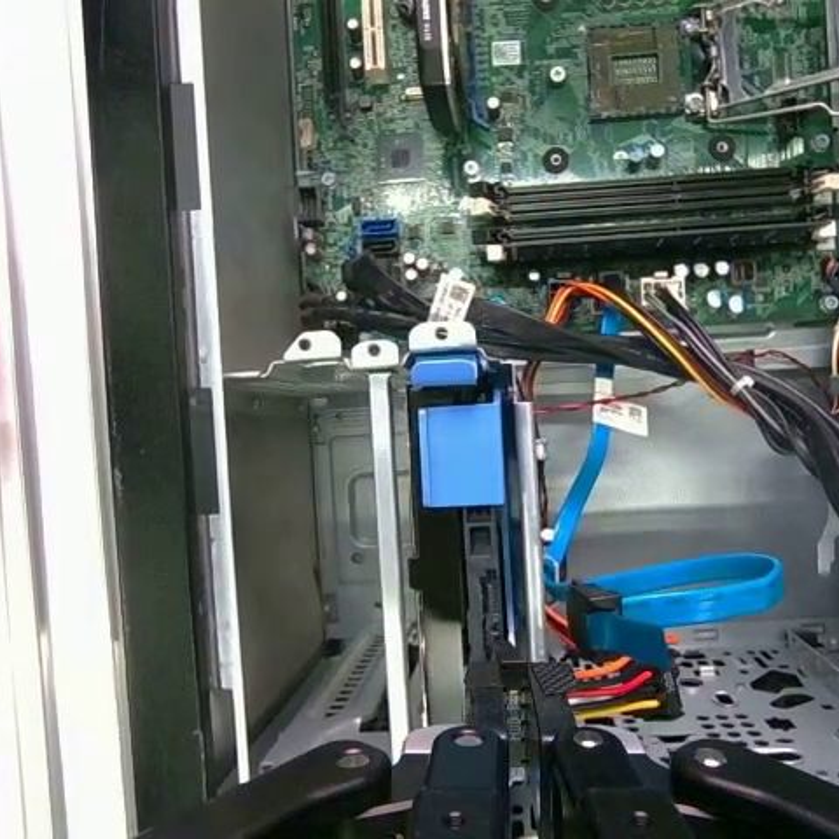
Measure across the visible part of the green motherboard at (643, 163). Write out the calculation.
Physical size ≈ 24.4 cm
Endpoints: (298, 163), (834, 163)
Size in the image = 834 − 298 = 536 px
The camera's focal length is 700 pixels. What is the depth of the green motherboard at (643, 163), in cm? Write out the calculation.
Distance = focal length × physical size ÷ size in the image = 700 × 24.4 ÷ 536 = 31.9 cm
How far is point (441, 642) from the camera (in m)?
0.19
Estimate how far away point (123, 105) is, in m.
0.17
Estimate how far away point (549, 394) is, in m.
0.33
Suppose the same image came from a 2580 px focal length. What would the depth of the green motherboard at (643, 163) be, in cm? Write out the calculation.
Distance = focal length × physical size ÷ size in the image = 2580 × 24.4 ÷ 536 = 117.4 cm
